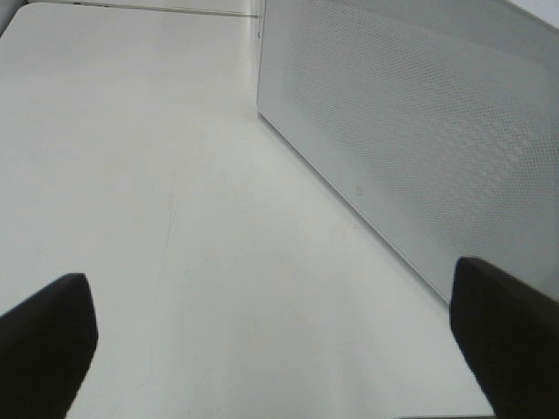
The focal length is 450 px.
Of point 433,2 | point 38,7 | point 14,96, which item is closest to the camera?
point 433,2

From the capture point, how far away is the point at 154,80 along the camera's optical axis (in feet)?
1.880

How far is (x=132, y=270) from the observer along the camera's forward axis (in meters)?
0.404

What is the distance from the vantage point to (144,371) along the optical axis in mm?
353

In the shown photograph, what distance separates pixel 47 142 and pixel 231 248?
241 mm

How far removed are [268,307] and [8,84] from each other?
42.1cm

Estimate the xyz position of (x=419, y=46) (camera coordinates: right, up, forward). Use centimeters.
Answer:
(9.9, 11.6, 31.9)

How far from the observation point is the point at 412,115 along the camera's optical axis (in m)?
0.350

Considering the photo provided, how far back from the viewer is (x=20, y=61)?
1.875ft

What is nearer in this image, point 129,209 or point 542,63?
point 542,63

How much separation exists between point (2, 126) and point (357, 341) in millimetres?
437

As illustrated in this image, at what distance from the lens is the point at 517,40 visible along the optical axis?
0.264 meters

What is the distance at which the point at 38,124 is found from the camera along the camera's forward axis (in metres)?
0.505

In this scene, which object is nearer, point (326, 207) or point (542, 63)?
point (542, 63)

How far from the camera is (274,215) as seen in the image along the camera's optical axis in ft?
1.501

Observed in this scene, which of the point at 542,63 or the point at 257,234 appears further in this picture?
the point at 257,234

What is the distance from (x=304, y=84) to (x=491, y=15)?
0.203m

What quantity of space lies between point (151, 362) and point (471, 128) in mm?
293

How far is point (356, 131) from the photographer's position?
0.413 m

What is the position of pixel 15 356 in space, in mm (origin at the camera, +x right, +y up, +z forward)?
(-50, -28, 88)

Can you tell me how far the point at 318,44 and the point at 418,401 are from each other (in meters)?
0.308

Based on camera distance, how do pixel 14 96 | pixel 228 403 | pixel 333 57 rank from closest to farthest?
pixel 228 403
pixel 333 57
pixel 14 96

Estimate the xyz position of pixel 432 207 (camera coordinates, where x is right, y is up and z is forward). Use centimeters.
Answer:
(12.6, 0.2, 37.5)
